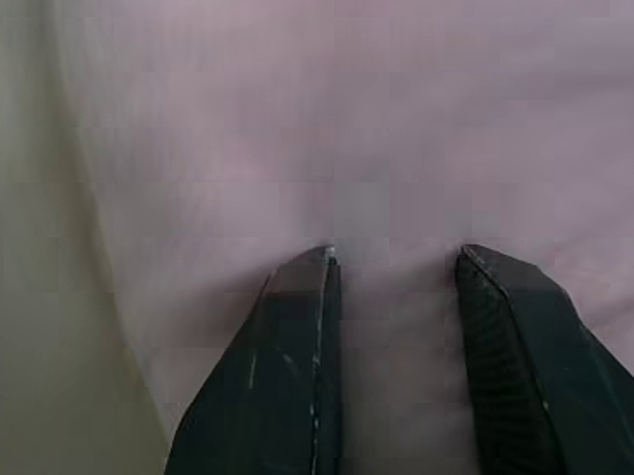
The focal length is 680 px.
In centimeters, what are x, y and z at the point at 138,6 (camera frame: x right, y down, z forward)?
(-2.7, -3.5, 10.2)

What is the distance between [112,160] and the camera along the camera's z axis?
3.89 inches

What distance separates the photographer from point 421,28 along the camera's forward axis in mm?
112

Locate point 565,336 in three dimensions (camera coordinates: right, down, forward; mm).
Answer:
(26, 10, 70)

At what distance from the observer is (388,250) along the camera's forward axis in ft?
0.33

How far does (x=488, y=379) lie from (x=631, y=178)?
0.05 metres

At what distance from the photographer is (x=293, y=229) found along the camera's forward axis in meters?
0.10

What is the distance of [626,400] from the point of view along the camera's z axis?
0.07 meters

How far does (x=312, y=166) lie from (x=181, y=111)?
2.1 centimetres

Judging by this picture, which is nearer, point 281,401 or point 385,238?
point 281,401

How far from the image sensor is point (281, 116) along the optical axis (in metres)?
0.10

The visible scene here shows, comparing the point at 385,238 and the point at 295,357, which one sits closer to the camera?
the point at 295,357

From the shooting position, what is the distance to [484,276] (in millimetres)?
84

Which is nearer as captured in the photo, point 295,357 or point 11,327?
point 295,357

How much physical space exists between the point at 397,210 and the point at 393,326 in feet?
0.06

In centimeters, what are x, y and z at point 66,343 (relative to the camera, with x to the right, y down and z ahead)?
(-3.5, 1.5, 9.7)

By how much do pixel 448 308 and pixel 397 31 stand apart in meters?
0.05

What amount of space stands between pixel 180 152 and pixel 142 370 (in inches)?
1.22

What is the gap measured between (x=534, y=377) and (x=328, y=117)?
0.06 m

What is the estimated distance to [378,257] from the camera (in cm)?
9.9

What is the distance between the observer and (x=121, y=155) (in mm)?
98
